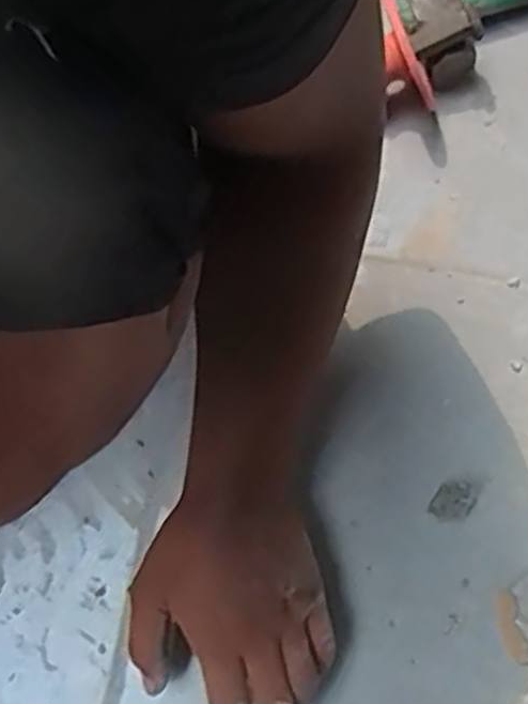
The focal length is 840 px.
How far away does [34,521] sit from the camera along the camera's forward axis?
538mm

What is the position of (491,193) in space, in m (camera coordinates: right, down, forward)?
(0.154, -0.107, 0.556)

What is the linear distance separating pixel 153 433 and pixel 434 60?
0.303 metres

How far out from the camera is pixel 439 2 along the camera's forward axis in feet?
1.814

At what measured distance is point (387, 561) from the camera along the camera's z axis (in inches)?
19.84

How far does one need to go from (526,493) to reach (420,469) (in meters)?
0.069

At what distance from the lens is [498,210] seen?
21.76 inches

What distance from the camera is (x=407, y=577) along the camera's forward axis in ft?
1.642

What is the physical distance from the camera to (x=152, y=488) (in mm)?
541

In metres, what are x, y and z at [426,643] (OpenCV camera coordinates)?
(0.099, 0.177, 0.491)

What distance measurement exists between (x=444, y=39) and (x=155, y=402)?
0.296 meters

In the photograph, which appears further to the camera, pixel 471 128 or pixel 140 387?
pixel 471 128

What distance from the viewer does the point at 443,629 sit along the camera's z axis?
19.32 inches

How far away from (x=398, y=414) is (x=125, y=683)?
0.765 ft

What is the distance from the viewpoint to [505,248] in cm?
54.6

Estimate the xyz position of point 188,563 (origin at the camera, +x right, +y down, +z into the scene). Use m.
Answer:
(-0.040, 0.116, 0.463)

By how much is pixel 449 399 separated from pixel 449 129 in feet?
0.614

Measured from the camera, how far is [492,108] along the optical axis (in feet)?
1.860
